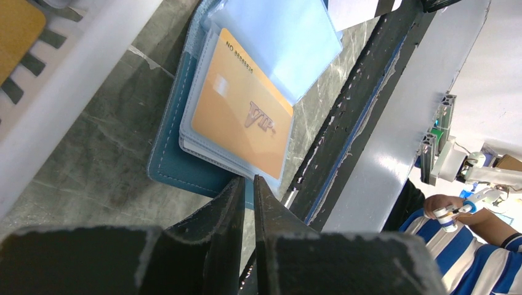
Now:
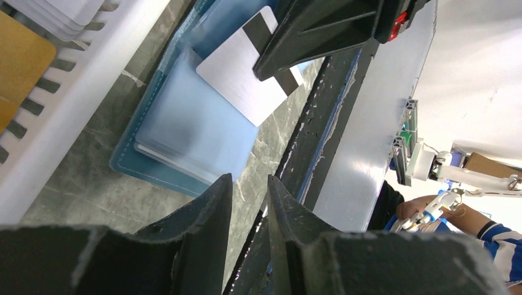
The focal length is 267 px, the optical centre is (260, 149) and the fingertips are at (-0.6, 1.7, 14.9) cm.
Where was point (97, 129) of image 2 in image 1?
[100, 117]
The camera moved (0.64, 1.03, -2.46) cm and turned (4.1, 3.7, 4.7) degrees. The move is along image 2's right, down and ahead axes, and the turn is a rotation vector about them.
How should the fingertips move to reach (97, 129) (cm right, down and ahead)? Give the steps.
In image 1: (100, 117)
Lens distortion: small
Corrected for the turn = (100, 117) rotated by (-4.1, -3.7, -4.7) degrees = (75, 150)
Disparity in x = 75 - 97 = -22 px
Pixels from centre = 75 - 260 = -185 px
Depth = (focal length * move right - pixels from centre * move ahead) / disparity = (267 * 0.64 - (-185) * (-2.46)) / (-22) = (170.88 - 455.1) / (-22) = -284.22 / (-22) = 12.9 cm
Right of the camera = (x - centre x) * depth / focal length = (97 - 260) * 12.9 / 267 = -7.9 cm
Down from the camera = (y - centre y) * depth / focal length = (129 - 149) * 12.9 / 267 = -1.0 cm
From the fingertips = (right, down, depth) - fingertips = (-7.9, -1.0, 12.9) - (-0.6, 1.7, 14.9) = (-7.3, -2.7, -2.0) cm
Would closing now pinch that exact spot? no
